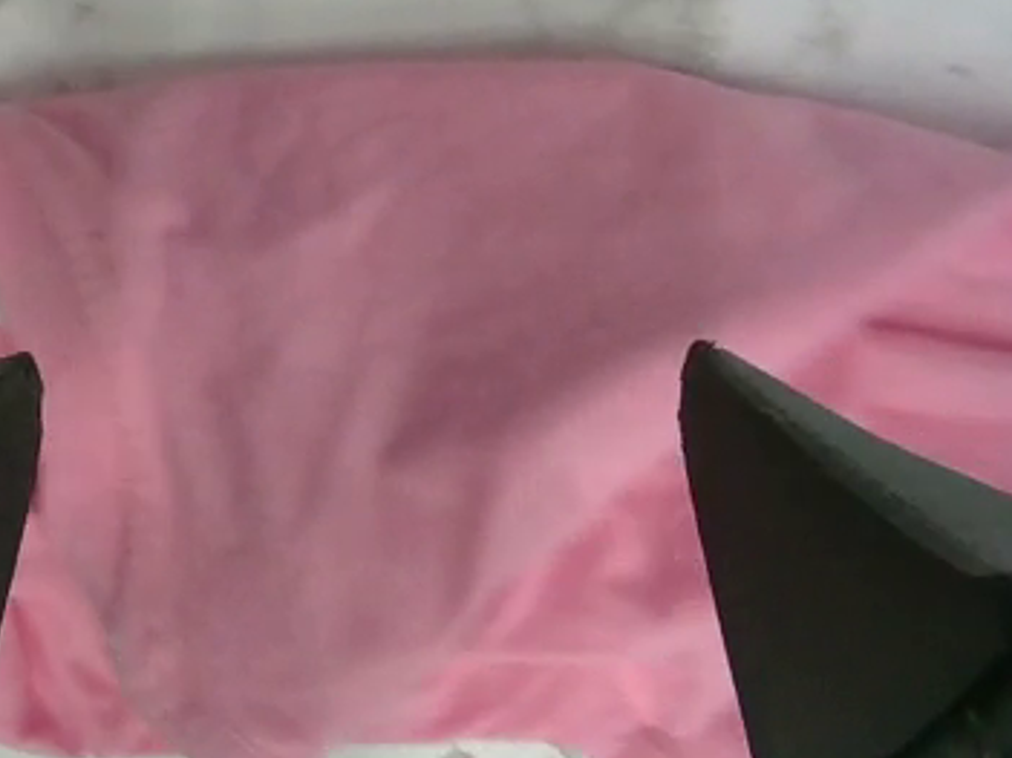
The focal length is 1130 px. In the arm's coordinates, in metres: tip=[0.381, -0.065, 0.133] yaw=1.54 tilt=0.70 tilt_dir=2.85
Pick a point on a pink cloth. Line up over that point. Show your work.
Pink cloth: at (361, 321)
Going straight down, the gripper lands at: (263, 239)
Error right in the image ~ 0.021 m
Error up in the image ~ -0.019 m
Image right, in the arm's axes = (cos(yaw), sin(yaw)) = (cos(1.54), sin(1.54)) = (0.031, 1.000)
Image up, in the arm's axes = (-sin(yaw), cos(yaw)) = (-1.000, 0.031)
Move = error right * image right + error up * image up = 0.021 * (0.031, 1.000) + (-0.019) * (-1.000, 0.031) = (0.020, 0.020) m
Target = tip + move = (0.381, -0.065) + (0.020, 0.020) = (0.401, -0.045) m
Length of the move = sqrt(0.020**2 + 0.020**2) = 0.028 m
Already lined up (within 0.02 m)? 0.028 >= 0.02, so no
